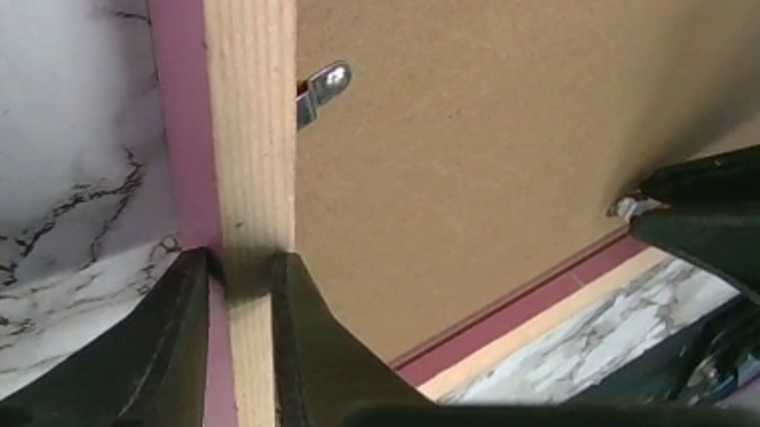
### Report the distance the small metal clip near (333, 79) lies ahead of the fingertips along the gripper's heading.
Around 0.025 m to go.

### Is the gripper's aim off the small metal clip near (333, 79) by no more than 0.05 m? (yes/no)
Yes.

